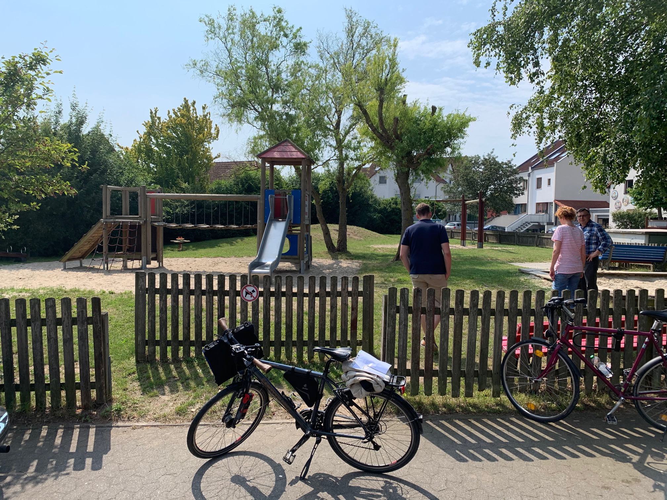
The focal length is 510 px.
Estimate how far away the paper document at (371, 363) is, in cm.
351.0
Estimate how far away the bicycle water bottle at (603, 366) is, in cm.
454.7
